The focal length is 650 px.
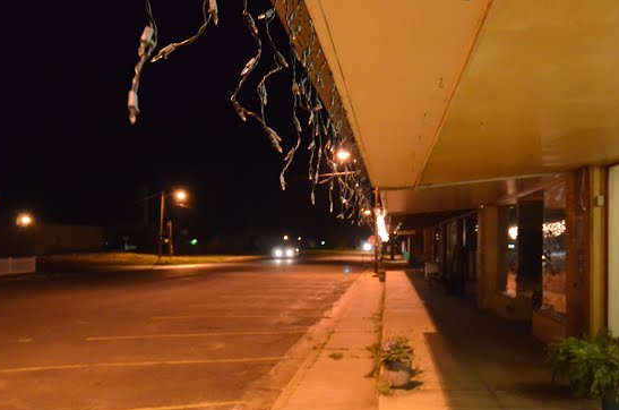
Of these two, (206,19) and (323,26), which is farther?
(323,26)

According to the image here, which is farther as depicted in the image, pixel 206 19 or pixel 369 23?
pixel 369 23

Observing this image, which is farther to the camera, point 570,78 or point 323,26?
point 570,78

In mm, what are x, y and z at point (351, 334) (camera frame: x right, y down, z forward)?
(904, 2757, 13518)

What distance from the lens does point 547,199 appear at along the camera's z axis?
37.5 ft

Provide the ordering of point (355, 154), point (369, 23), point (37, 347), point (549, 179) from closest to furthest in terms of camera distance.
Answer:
point (369, 23), point (355, 154), point (549, 179), point (37, 347)

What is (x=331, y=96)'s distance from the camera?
5.38 metres

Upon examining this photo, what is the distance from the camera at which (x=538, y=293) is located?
1380cm

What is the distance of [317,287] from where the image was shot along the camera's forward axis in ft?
95.2

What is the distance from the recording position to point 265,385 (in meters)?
9.10

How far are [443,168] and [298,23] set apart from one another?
17.6 ft

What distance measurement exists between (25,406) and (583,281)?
7.62 meters

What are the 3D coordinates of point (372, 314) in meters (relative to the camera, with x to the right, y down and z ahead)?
(1.72, 2.93, 17.06)

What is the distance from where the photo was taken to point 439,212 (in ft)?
67.4

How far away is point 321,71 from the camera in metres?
4.69

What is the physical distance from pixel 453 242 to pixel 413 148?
18053mm

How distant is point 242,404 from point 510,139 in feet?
14.9

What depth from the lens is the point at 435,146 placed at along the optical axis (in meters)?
6.68

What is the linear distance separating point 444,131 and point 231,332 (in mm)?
9665

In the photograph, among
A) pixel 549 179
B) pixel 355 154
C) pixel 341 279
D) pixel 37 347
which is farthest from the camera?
pixel 341 279

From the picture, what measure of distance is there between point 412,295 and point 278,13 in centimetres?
1964

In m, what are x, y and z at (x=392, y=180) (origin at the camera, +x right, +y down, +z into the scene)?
(1.31, -0.37, 10.11)

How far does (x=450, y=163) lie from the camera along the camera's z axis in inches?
321
